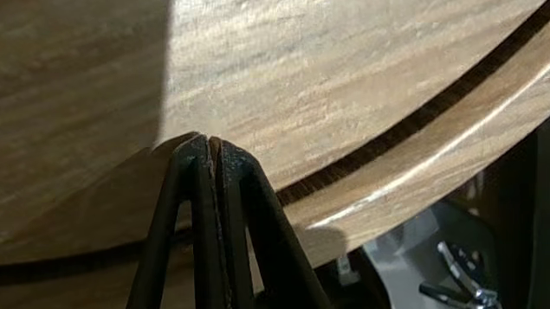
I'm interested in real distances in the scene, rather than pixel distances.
A straight line from the point at x=116, y=295 to the point at x=215, y=122 would be 4.9 cm long.
The camera depth at the point at x=510, y=20 is 14.7 cm.
Out of the point at x=227, y=28 and the point at x=372, y=175, closest to the camera is the point at x=227, y=28.
From where the picture was taken, the point at x=215, y=122 is about 13.4 cm away.
From the look of it, the point at x=116, y=295 is 13.4 cm from the camera.
The photo places the point at x=547, y=101 at a depth of 15.3 cm.
From the look of it, the point at x=241, y=97 is 13.3 cm from the camera.
